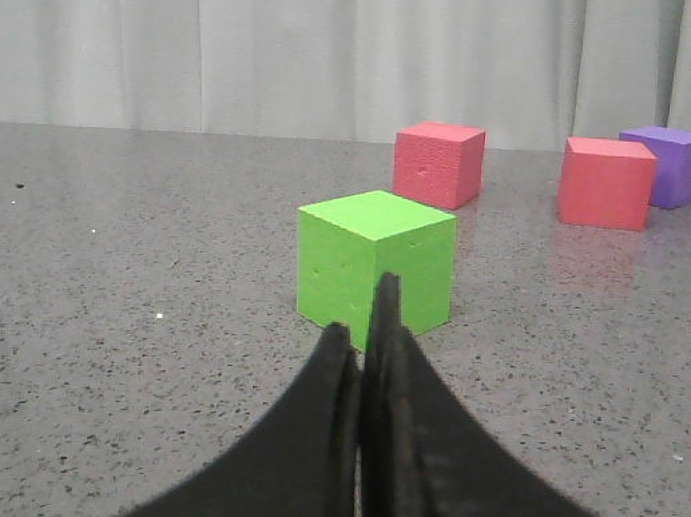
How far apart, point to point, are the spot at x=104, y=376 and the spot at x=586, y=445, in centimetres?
roughly 21.1 centimetres

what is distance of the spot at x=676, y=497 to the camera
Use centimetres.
roughly 24.2 centimetres

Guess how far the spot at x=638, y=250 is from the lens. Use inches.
roughly 18.7 inches

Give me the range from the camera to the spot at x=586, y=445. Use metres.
roughly 0.268 metres

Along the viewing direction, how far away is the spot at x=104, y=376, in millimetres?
roughly 306 millimetres

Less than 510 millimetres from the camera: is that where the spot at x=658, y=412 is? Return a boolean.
true

